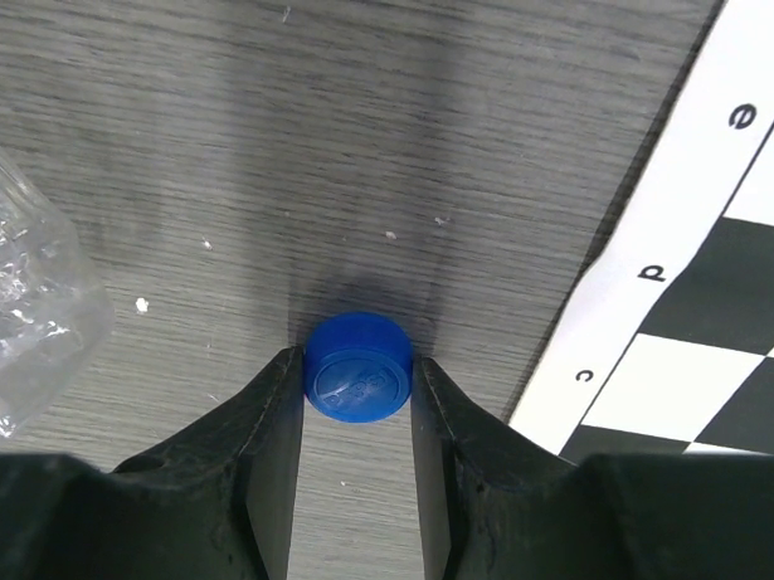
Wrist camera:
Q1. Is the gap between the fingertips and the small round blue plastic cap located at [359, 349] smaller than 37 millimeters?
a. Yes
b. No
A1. a.

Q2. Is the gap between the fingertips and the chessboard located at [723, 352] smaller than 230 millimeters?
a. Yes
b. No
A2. a.

